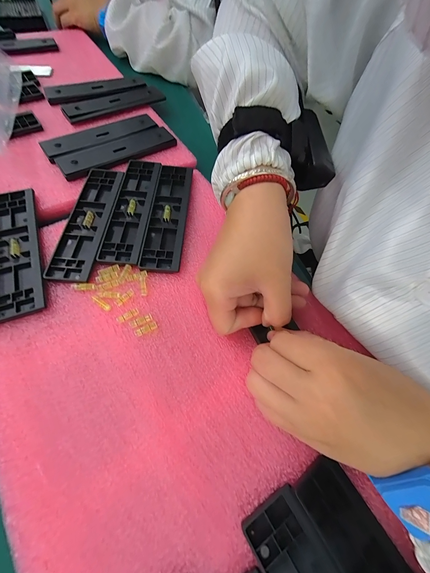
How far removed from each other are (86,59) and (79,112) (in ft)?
0.921

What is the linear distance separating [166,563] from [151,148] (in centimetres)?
41.4

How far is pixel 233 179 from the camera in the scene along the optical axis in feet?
0.603

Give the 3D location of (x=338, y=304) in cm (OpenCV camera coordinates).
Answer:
(10.3, 1.5, 19.2)

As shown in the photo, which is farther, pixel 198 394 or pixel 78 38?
pixel 78 38

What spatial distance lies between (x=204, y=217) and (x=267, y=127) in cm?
11.9

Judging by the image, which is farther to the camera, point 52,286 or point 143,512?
point 52,286

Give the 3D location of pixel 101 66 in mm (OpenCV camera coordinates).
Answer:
(-259, -501, 525)

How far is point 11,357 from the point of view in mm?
194

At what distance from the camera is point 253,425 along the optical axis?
185 mm

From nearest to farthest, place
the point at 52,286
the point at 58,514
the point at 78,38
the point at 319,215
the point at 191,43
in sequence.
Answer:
1. the point at 58,514
2. the point at 52,286
3. the point at 319,215
4. the point at 191,43
5. the point at 78,38

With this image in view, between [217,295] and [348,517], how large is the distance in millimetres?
176

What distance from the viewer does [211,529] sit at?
15.6 centimetres

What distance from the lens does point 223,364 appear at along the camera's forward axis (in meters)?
0.205

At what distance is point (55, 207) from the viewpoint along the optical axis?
0.276 meters

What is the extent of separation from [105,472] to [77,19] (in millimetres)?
822

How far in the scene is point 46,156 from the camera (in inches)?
11.84

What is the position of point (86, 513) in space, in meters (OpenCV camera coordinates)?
(-0.086, 0.152, 0.154)

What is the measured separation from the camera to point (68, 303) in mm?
221

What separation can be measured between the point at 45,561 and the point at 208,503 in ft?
0.340

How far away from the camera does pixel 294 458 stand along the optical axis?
6.95 inches

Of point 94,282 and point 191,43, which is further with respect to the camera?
point 191,43

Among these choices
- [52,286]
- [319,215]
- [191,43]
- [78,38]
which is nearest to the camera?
[52,286]
